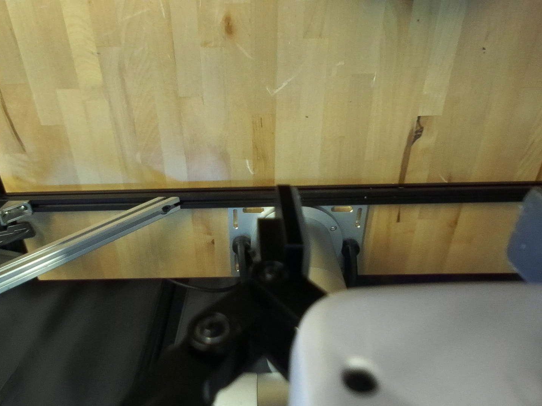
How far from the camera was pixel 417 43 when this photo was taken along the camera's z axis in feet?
1.44

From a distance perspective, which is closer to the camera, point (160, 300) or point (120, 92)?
point (120, 92)

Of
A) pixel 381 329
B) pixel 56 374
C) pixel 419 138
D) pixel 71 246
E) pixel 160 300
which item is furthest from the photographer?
pixel 160 300

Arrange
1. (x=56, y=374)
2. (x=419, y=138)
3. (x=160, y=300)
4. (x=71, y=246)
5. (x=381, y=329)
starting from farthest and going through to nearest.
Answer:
1. (x=160, y=300)
2. (x=56, y=374)
3. (x=419, y=138)
4. (x=71, y=246)
5. (x=381, y=329)

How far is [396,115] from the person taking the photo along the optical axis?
1.574 ft

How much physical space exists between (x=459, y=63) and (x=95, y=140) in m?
0.44

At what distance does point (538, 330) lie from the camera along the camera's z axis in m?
0.07

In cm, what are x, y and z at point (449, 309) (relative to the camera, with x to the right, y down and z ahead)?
(3.4, 2.0, 7.7)

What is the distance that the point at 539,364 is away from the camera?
0.222 ft

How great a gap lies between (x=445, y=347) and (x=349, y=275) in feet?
1.67

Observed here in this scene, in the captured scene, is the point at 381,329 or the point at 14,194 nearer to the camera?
the point at 381,329

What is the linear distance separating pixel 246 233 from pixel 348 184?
0.15 metres

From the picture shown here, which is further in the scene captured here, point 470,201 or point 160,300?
point 160,300

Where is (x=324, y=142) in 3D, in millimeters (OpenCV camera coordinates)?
(66, -75, 493)

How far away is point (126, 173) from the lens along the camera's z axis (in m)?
0.50

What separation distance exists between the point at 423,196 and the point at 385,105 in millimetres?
132

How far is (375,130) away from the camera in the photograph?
48.8 cm

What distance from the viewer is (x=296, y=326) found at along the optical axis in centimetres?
9.1

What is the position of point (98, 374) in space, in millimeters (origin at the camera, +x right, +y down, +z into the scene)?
(-267, 265, 602)

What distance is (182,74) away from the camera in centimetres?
44.3

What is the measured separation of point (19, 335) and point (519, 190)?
793mm

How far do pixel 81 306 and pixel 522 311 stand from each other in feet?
2.41

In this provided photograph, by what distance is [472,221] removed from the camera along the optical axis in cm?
56.5
